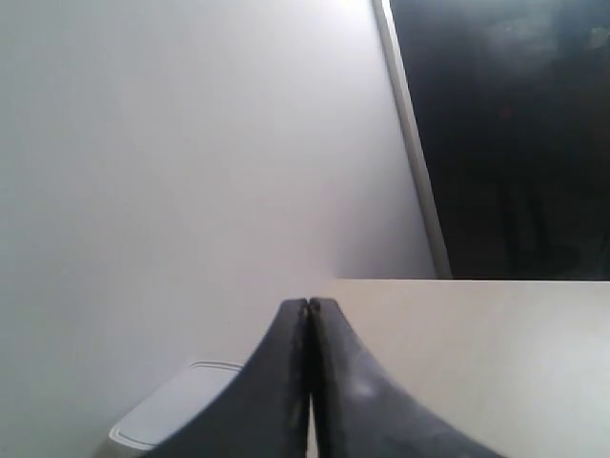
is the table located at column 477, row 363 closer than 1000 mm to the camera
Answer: yep
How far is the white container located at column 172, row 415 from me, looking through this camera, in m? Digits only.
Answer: 0.659
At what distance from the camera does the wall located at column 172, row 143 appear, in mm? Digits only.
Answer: 769
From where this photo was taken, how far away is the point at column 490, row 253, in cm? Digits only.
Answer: 161.7
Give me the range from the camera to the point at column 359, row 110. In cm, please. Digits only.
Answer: 129.5
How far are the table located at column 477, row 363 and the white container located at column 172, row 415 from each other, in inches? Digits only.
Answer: 17.1
